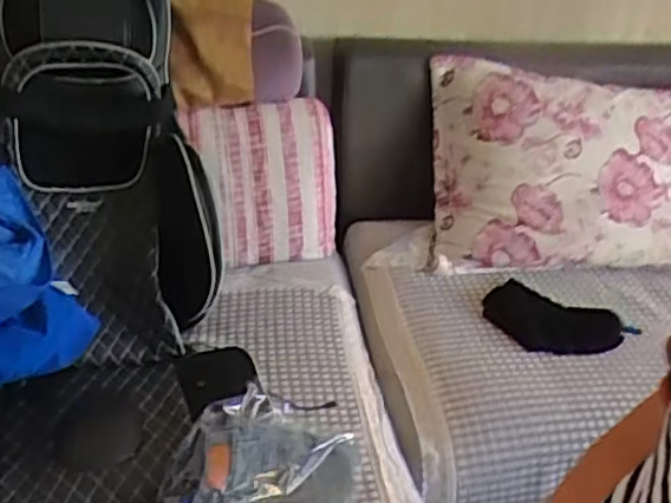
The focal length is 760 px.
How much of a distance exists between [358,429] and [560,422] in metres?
0.416

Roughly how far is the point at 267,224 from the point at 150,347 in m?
0.459

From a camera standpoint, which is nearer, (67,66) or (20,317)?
(20,317)

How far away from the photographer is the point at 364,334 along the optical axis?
5.184ft

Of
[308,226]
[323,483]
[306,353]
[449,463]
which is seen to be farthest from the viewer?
[308,226]

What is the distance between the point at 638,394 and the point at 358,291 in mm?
628

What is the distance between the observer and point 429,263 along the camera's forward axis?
5.567 ft

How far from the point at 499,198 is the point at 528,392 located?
1.396ft

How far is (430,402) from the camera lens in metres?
1.437

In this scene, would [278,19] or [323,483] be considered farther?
[278,19]

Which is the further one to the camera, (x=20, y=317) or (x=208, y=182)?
(x=208, y=182)

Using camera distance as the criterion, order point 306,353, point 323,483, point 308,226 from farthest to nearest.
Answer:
point 308,226 → point 306,353 → point 323,483

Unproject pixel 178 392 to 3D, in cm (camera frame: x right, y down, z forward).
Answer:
(-28.6, 25.9, 141.1)

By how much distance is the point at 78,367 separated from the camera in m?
1.468

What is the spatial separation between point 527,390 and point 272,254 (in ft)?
2.396

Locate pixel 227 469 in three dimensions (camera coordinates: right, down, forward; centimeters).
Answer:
(-16.9, 34.2, 120.5)

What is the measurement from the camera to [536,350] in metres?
1.557

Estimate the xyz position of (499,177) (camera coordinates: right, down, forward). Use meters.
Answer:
(0.356, -0.161, 1.650)

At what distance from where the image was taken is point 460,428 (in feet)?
4.621

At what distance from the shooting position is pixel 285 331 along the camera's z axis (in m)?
1.609

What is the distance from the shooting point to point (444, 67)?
63.53 inches

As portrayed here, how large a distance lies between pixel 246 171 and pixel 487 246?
0.550 meters

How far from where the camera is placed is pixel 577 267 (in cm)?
166.8
